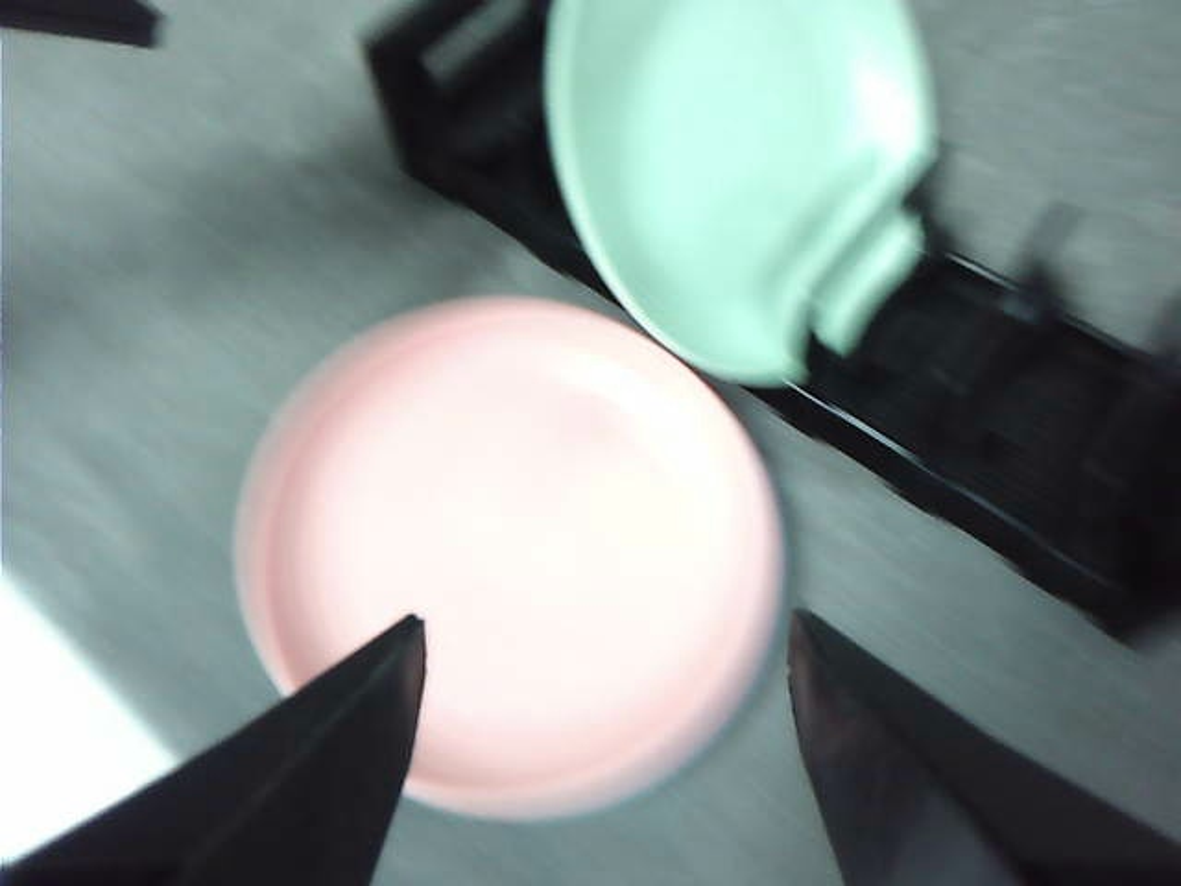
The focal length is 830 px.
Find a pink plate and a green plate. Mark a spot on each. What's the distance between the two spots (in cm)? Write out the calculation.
Pink plate: pixel (517, 554), depth ≈ 34.7 cm
Green plate: pixel (740, 168), depth ≈ 36.0 cm
Difference across the image ≈ 19.1 cm
Depth difference = 36.0 - 34.7 = 1.3 cm
Distance = √(difference across the image² + depth difference²) = √(19.1² + 1.3²) = 19.1 cm
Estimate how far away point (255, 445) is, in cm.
38.2
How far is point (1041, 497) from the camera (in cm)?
34.1
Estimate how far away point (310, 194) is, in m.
0.445
